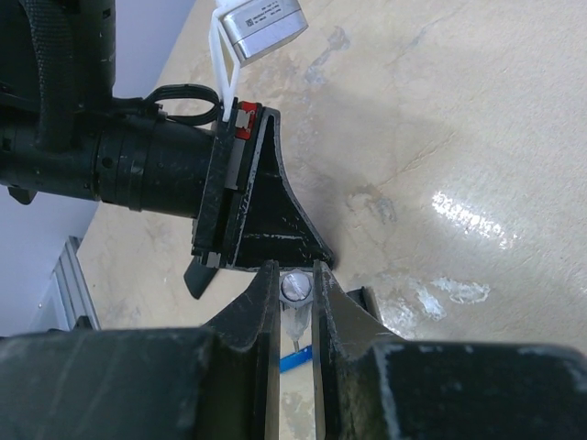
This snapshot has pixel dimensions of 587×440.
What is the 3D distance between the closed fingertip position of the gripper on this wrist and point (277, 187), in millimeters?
81

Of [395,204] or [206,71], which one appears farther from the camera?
[206,71]

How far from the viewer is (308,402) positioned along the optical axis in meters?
0.258

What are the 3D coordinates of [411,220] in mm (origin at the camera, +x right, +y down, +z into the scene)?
(74, -3, 241)

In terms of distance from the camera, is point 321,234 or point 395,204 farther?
point 321,234

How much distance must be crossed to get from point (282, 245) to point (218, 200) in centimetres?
5.5

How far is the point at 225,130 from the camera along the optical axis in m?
0.189

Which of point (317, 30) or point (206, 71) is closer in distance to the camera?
point (317, 30)

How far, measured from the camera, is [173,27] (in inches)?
22.77

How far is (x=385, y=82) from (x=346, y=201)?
0.320 ft

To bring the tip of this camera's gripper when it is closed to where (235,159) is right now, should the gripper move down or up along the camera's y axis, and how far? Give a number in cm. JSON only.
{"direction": "up", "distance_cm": 5.4}

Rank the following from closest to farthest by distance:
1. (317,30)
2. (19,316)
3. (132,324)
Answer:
(317,30)
(132,324)
(19,316)

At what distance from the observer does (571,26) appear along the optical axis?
0.670ft

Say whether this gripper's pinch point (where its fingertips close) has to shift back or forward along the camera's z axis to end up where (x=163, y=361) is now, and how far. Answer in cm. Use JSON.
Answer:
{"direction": "back", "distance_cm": 11.7}

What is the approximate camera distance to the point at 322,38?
13.43 inches

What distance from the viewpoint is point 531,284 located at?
0.617 feet

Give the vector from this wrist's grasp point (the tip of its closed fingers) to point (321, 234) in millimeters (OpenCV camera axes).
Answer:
(18, -11, 138)

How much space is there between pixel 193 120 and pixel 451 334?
0.195 metres

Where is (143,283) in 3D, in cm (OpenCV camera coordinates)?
(-19.8, 7.3, 45.3)

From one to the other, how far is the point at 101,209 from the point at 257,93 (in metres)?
0.378

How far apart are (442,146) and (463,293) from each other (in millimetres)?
97

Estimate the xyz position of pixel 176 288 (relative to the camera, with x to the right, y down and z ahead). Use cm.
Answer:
(-13.9, 7.0, 40.2)

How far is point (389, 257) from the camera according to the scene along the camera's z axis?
0.803ft

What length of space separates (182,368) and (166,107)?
1.844 ft

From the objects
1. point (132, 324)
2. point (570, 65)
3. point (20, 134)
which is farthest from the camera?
point (132, 324)

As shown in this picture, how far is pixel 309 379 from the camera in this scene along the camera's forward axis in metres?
0.263

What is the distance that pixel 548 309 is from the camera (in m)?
0.181
